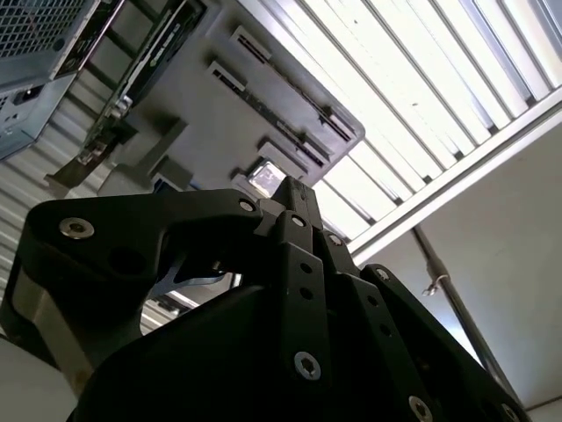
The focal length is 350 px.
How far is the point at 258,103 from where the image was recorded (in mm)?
335

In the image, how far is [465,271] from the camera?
1013mm

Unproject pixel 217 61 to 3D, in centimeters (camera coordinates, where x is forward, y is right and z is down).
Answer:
(31.6, -5.7, -13.6)

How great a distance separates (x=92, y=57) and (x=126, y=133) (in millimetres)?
75

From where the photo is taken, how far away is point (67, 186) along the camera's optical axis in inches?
10.19

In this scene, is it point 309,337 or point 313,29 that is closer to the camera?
point 309,337

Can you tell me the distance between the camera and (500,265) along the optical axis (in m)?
1.001

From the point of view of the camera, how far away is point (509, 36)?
30.9 cm

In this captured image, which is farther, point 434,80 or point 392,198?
point 392,198

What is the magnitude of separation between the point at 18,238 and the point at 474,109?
1.814 feet

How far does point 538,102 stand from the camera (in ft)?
1.114

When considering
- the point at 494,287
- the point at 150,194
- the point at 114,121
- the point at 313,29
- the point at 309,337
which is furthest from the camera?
the point at 494,287

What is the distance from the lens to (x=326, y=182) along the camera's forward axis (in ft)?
1.273

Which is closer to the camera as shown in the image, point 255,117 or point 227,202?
point 227,202

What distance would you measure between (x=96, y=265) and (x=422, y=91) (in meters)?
0.344

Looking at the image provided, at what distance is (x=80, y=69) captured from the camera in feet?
1.048

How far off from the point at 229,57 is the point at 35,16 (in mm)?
150

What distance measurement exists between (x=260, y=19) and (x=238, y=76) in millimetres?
52

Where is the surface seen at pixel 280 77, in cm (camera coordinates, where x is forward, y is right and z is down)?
(31.9, 0.0, -12.2)

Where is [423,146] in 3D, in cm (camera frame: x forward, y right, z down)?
(36.5, 15.2, -6.7)

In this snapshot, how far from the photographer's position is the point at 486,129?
356 millimetres

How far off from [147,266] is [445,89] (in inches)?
13.68

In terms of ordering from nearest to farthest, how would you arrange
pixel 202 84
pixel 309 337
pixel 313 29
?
1. pixel 309 337
2. pixel 313 29
3. pixel 202 84
